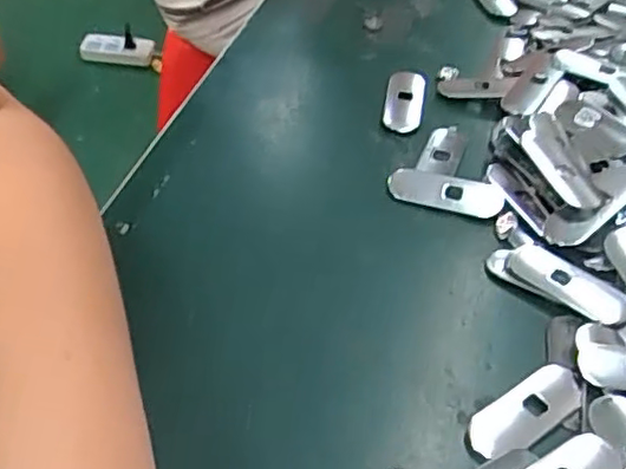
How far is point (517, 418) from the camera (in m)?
0.251
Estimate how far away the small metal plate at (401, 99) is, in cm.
37.2
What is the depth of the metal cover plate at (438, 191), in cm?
32.7
